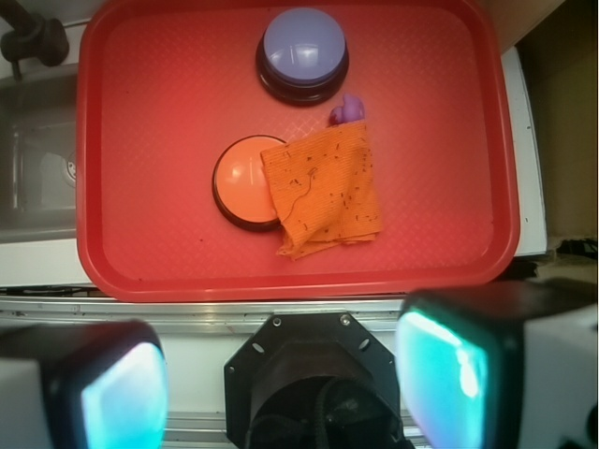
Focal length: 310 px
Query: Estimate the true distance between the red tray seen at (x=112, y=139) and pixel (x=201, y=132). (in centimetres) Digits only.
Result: 8.6
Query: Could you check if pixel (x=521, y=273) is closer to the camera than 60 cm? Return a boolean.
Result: true
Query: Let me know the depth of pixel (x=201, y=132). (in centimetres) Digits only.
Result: 29.2
